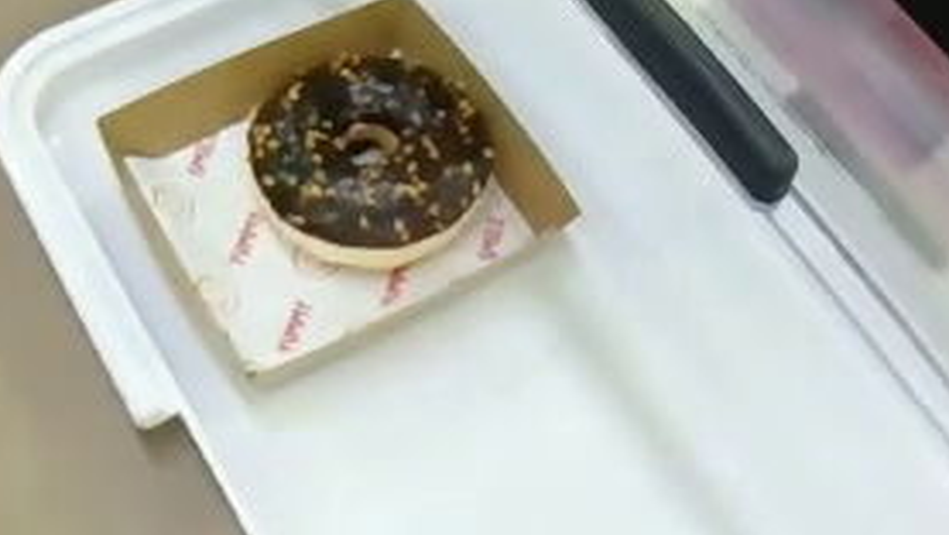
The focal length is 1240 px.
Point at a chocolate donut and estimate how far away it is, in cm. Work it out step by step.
Pixel: (371, 152)
Endpoints: (273, 208), (475, 107)
Apparent size = sqrt((475 - 273)**2 + (208 - 107)**2) = 226 px
Real size ~ 9.0 cm
Depth = focal length * real size / apparent size = 1240 * 9.0 / 226 = 49.4 cm
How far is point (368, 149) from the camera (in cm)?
47.6
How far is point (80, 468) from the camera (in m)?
0.435
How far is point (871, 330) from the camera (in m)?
0.272
